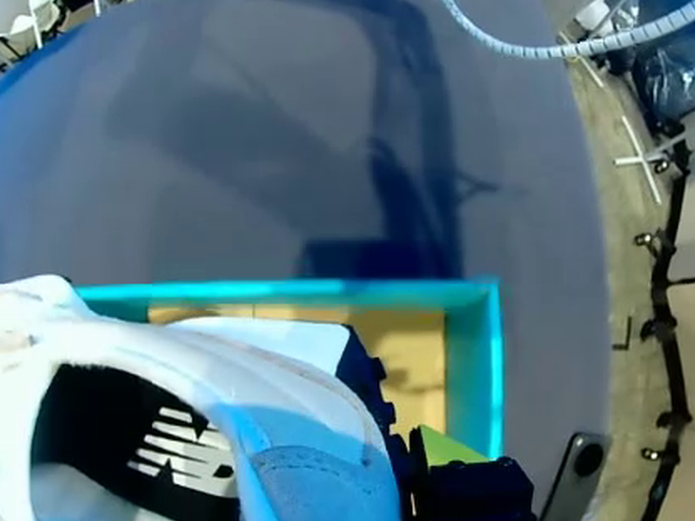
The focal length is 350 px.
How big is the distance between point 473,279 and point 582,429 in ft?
0.844

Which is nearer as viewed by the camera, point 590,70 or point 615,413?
point 615,413

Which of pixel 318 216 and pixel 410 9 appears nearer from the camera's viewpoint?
pixel 318 216

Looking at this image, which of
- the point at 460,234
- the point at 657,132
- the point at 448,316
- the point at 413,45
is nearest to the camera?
the point at 448,316

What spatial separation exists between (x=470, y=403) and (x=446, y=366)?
0.280ft

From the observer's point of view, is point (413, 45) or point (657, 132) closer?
point (413, 45)

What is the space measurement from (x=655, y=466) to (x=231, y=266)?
1.939m

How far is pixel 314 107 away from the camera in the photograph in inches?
16.85

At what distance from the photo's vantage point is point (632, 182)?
3.990 ft

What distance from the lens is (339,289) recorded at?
0.249 metres

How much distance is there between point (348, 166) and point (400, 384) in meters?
0.258

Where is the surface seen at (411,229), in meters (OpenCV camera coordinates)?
(0.072, -0.036, 0.396)

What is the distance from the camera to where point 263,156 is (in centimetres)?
41.8

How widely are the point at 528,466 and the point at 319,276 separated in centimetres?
35.1

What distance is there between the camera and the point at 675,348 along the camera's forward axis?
106.7cm

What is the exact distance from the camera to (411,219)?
1.307 feet

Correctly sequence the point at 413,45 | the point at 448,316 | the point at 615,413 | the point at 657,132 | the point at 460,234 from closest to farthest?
the point at 448,316
the point at 460,234
the point at 413,45
the point at 615,413
the point at 657,132

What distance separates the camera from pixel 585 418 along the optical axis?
0.349m

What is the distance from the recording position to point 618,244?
116.7 centimetres

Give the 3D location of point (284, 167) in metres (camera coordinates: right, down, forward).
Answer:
(-0.077, -0.112, 0.414)

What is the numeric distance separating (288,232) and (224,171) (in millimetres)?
121

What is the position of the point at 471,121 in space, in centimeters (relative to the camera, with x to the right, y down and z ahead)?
(15.8, -18.7, 42.0)

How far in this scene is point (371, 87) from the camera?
432 mm
